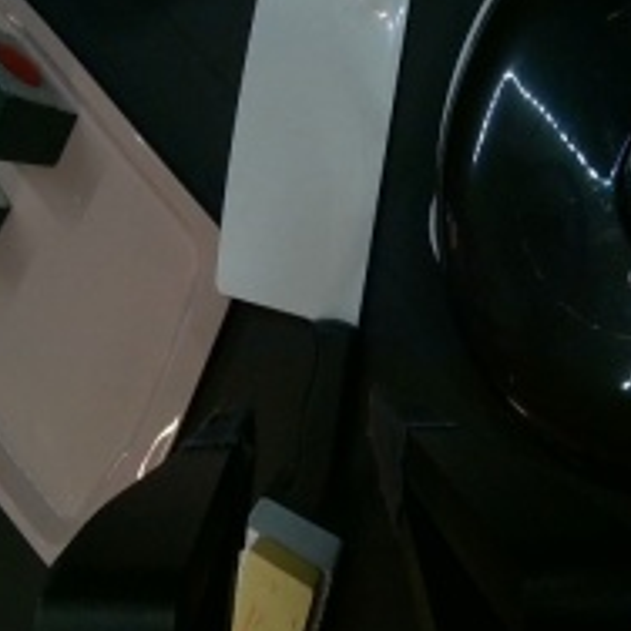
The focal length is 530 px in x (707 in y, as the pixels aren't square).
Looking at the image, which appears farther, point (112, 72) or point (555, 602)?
point (112, 72)

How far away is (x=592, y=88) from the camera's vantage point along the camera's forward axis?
5.23 inches

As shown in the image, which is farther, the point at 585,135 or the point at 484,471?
the point at 585,135

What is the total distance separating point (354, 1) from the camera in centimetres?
17.9

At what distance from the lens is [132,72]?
0.208 metres

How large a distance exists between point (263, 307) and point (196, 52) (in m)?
0.076

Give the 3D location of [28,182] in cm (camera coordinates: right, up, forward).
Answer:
(-12.5, 4.4, 22.5)

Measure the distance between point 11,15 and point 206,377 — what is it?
0.453ft

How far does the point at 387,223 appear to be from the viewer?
0.184 metres

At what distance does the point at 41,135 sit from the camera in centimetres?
20.4

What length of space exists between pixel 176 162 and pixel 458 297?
11.8cm

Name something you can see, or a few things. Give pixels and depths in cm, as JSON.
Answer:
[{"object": "cleaver", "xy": [317, 146], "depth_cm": 18.7}]

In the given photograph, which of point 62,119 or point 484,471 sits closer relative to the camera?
point 484,471

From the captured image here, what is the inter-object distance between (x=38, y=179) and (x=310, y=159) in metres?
0.123

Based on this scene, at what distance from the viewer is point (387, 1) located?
17.6 cm

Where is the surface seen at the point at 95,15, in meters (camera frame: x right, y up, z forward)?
(-0.088, 0.090, 0.210)

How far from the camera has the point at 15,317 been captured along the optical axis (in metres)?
0.236

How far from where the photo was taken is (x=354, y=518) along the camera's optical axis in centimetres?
19.7
